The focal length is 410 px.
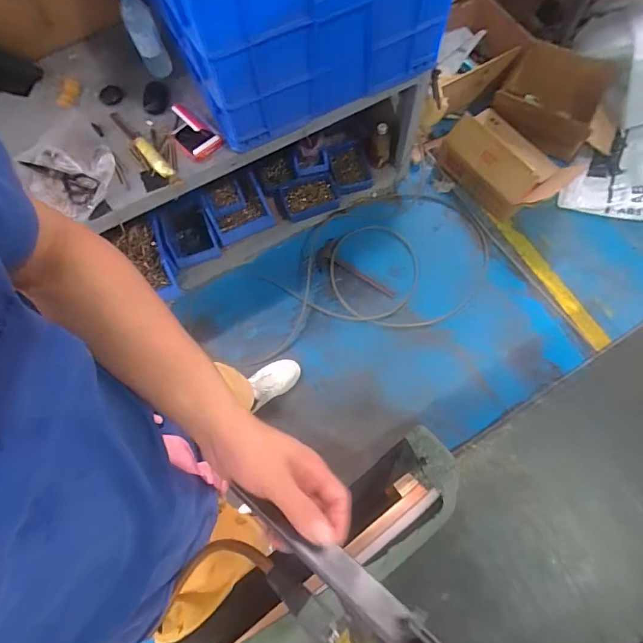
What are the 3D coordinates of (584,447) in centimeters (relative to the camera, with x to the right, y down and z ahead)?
(66.8, 31.7, 103.2)

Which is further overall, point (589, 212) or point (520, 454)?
point (589, 212)

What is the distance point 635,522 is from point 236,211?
1.451 meters

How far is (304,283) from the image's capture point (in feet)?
4.837

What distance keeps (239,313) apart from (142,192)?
1.814ft

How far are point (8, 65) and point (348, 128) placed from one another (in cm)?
99.0

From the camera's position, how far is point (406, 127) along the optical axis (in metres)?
1.407

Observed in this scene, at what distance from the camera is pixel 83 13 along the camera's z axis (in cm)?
108.3

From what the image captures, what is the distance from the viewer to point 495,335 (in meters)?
1.372

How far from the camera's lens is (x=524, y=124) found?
1543 mm

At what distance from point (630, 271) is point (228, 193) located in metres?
1.512

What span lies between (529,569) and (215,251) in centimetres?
124.1

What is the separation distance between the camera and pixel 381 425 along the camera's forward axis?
127.3cm

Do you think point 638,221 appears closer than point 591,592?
No

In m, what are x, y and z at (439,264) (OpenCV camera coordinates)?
(0.435, -0.209, 1.506)

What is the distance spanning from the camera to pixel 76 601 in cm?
30.6

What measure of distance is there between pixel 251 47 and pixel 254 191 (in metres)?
0.666

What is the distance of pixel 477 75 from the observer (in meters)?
1.562

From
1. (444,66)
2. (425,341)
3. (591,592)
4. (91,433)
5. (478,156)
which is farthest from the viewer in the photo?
(444,66)

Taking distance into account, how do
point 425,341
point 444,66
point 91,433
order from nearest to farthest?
1. point 91,433
2. point 425,341
3. point 444,66

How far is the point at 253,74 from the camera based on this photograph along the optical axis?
84.7 centimetres

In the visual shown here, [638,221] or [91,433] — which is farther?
[638,221]

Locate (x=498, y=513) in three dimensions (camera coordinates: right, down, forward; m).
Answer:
(0.413, 0.446, 0.961)
